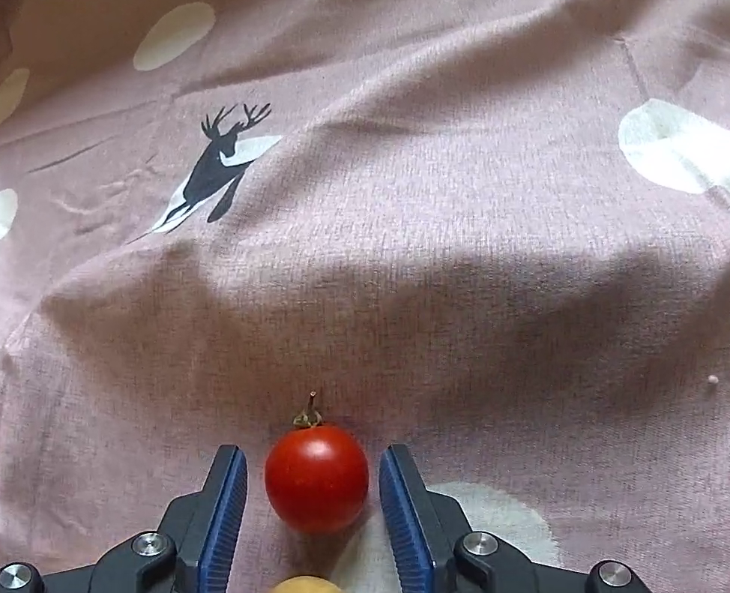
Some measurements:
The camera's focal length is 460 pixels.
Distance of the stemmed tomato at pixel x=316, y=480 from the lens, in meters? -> 0.11 meters.
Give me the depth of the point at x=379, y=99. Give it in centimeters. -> 16 centimeters.
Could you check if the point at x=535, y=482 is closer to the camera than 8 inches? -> Yes.
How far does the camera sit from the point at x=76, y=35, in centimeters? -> 29 centimeters.
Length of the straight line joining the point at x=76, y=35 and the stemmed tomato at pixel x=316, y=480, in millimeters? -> 401 millimeters.
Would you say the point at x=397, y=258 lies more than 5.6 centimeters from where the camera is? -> Yes.
